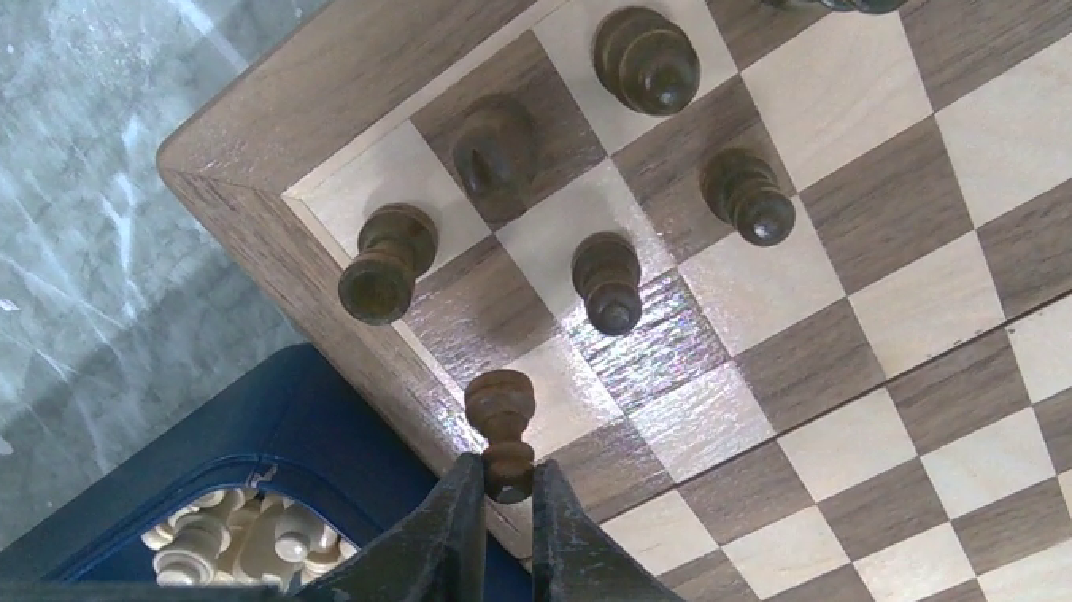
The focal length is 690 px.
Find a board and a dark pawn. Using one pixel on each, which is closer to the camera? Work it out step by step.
Board: pixel (893, 420), depth ≈ 18.3 cm
Dark pawn: pixel (397, 237), depth ≈ 14.2 cm
Compare the depths: 14.2 < 18.3
Closer: dark pawn
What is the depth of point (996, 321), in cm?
16.7
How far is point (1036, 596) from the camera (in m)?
0.222
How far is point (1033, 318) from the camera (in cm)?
16.7
